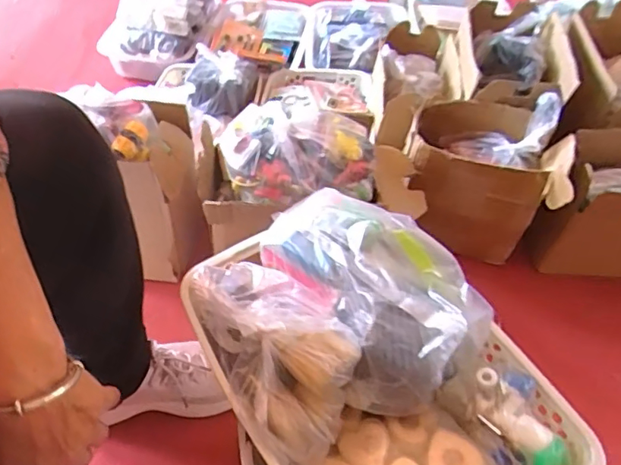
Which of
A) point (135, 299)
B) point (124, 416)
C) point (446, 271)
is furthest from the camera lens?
point (124, 416)

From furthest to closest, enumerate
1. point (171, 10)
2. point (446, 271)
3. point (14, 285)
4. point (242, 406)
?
point (171, 10) → point (446, 271) → point (242, 406) → point (14, 285)

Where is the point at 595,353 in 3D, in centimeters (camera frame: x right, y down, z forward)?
(39.6, 17.4, 78.6)

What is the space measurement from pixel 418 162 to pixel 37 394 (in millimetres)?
626

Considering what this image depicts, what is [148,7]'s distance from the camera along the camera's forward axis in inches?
42.33

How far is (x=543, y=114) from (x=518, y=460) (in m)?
0.62

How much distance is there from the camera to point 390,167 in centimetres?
78.7

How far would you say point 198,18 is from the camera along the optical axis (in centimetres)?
119.0

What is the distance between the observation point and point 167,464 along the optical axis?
2.039 ft

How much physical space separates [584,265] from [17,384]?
2.827 feet

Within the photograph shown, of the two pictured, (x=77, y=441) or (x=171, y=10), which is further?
(x=171, y=10)

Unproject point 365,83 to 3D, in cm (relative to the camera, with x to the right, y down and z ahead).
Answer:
(10.2, -29.1, 108.2)

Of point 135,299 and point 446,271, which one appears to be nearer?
point 446,271

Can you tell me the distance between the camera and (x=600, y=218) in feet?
2.69

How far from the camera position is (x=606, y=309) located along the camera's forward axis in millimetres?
841

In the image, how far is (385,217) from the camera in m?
0.42

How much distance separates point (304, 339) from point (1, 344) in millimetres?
195

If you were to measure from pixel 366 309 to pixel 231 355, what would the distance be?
107 mm

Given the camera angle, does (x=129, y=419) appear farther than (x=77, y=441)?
Yes

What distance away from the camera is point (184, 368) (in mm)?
616

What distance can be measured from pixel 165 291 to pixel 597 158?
0.70m

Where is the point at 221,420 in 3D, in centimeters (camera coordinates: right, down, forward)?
(-11.7, 24.7, 65.5)

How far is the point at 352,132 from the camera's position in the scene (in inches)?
27.07
